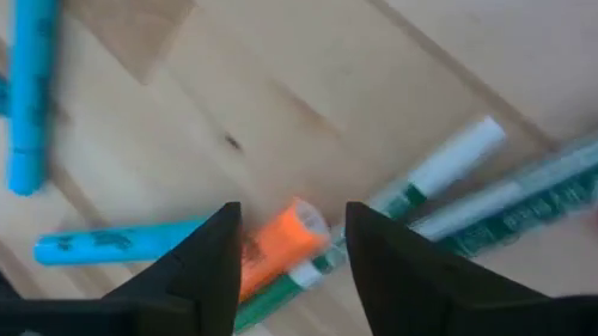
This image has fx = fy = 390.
How much further along its pointing direction must the tool tip go to reach the level of the orange marker seen at <293, 237>?
A. 1.3 cm
B. 2.6 cm
C. 0.7 cm
Answer:
B. 2.6 cm
If you want to line up with the thin green marker seen at <476, 141>, is it a left or a right move?
A. right
B. left
Answer:
A. right
For alignment with the thin green marker seen at <476, 141>, how much vertical motion in the tool frame does the gripper need?
Answer:
up 1.6 cm
